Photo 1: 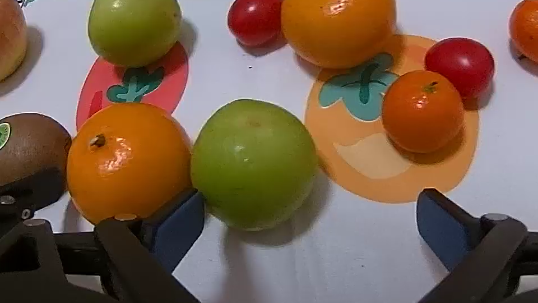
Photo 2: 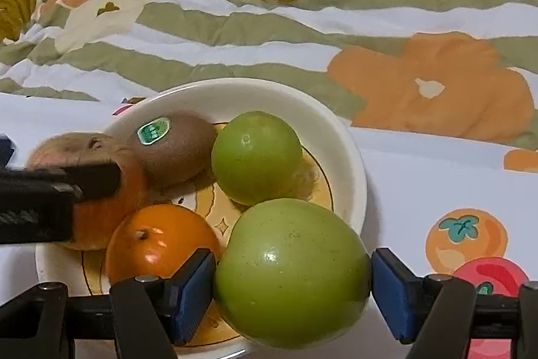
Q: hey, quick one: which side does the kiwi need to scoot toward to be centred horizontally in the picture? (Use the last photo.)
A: Right
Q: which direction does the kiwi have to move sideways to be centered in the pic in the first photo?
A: Right
